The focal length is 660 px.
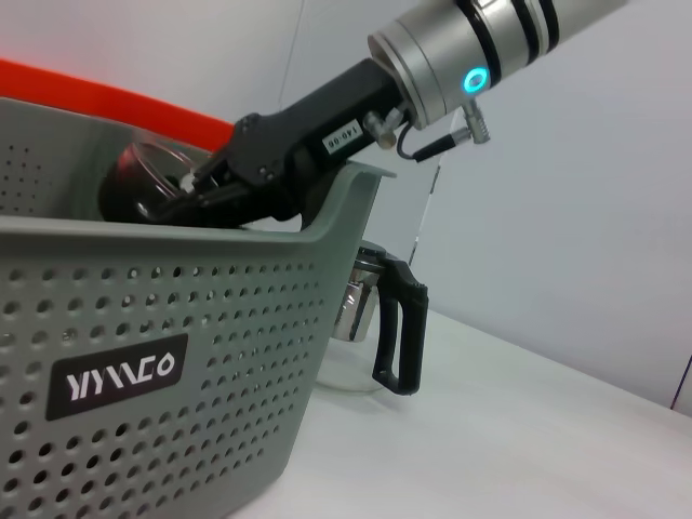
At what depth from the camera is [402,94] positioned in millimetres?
336

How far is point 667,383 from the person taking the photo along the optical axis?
823 mm

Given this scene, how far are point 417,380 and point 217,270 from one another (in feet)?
1.022

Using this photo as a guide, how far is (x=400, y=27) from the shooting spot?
333 millimetres

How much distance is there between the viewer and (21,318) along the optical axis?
19.9cm

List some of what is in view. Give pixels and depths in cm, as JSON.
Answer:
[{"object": "bin wall", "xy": [162, 325], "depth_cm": 25.0}]

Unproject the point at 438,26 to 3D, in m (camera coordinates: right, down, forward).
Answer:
(0.049, -0.117, 0.328)

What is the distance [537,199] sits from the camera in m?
0.891

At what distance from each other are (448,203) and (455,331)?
195 mm

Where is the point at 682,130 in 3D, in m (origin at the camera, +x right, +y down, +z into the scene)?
(0.415, -0.161, 0.804)

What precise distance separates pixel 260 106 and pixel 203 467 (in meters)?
0.399

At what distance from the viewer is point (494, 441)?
1.803 ft

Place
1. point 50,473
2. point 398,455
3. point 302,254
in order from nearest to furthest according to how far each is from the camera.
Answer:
point 50,473
point 302,254
point 398,455

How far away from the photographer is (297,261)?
0.311 metres

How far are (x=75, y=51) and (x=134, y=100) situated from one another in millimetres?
49

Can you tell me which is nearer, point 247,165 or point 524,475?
point 247,165

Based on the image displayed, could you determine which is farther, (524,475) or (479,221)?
(479,221)

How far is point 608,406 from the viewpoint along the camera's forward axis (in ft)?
2.419
